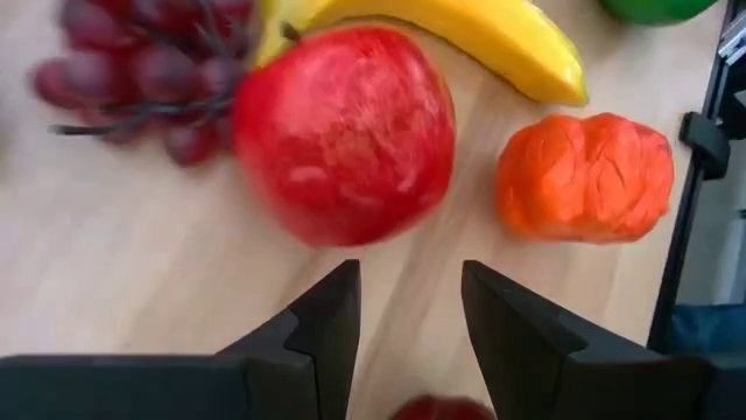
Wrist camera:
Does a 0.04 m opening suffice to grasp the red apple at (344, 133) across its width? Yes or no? no
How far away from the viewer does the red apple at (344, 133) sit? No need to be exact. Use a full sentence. Measured from the camera, the red apple at (344, 133) is 4 in away.
